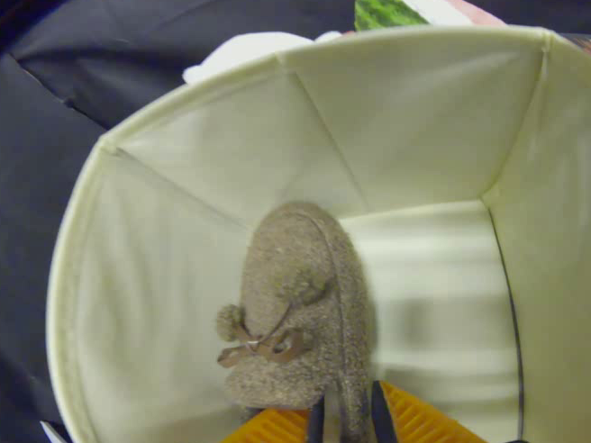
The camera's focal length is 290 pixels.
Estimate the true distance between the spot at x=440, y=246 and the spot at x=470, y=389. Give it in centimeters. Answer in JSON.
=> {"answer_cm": 11.2}
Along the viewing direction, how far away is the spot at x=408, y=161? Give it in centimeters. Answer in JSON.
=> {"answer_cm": 14.8}
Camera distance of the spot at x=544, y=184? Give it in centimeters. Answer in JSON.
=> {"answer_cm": 9.6}
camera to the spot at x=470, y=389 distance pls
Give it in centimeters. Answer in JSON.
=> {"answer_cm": 12.2}
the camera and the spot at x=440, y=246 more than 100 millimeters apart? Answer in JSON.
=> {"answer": true}
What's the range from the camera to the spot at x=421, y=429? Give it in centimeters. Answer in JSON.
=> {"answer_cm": 6.9}
